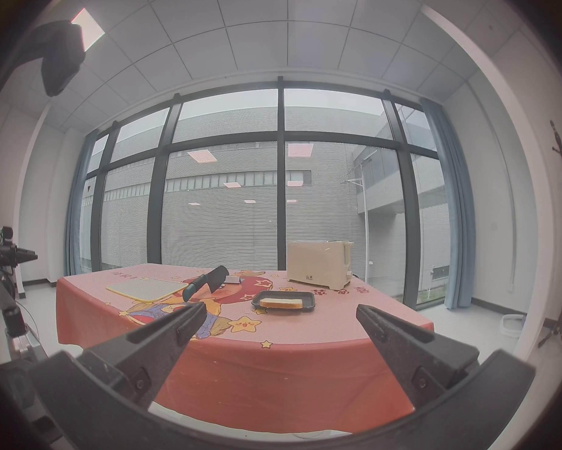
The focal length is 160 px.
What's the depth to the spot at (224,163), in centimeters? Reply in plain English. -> The depth of the spot at (224,163) is 164.7 cm.
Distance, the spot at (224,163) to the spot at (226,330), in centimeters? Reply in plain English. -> distance from the spot at (224,163) to the spot at (226,330) is roughly 172.9 cm
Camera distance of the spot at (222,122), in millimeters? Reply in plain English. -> From the viewpoint of this photo, the spot at (222,122) is 1669 mm away.
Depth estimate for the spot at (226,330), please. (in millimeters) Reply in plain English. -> The spot at (226,330) lies at roughly 258 mm from the camera.
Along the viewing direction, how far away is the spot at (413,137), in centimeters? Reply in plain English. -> Measured from the camera, the spot at (413,137) is 146.8 cm away.
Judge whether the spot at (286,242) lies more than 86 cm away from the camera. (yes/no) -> yes
